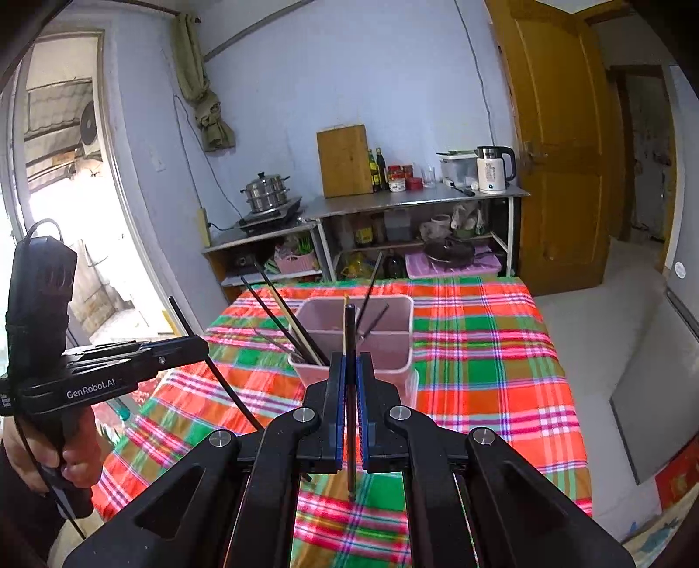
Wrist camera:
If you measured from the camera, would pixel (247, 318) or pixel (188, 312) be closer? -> pixel (247, 318)
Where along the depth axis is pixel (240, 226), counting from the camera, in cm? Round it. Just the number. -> 139
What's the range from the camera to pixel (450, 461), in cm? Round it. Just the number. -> 6
